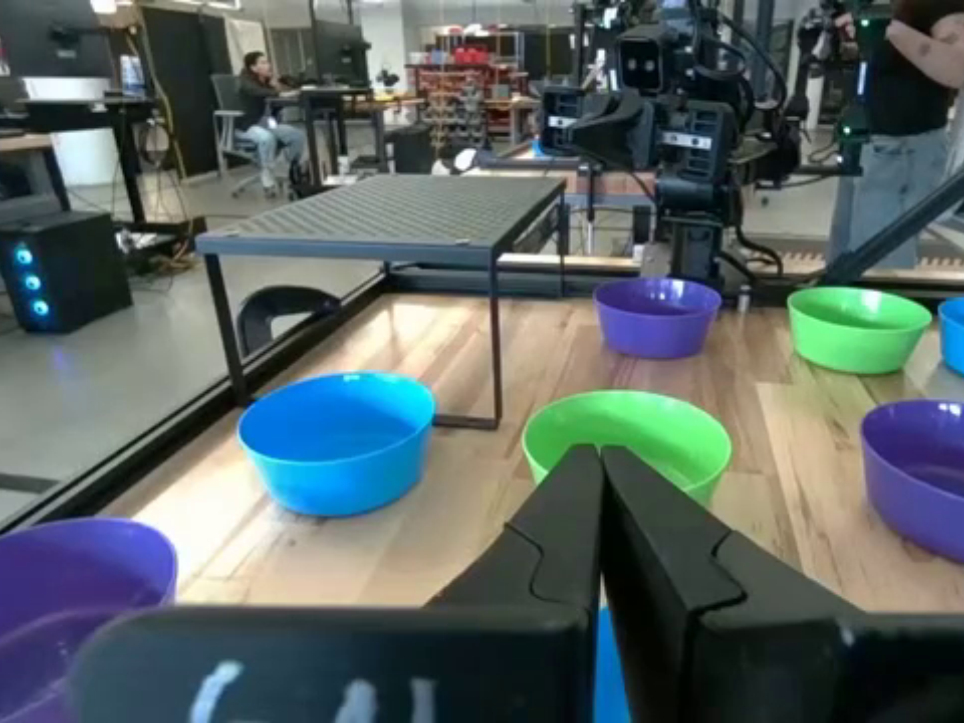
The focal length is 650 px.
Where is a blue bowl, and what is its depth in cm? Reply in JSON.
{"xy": [336, 430], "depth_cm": 45.4}
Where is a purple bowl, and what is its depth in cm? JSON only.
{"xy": [942, 501], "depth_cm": 32.6}
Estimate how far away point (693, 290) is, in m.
0.646
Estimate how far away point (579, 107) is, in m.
0.579
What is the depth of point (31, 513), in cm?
35.8
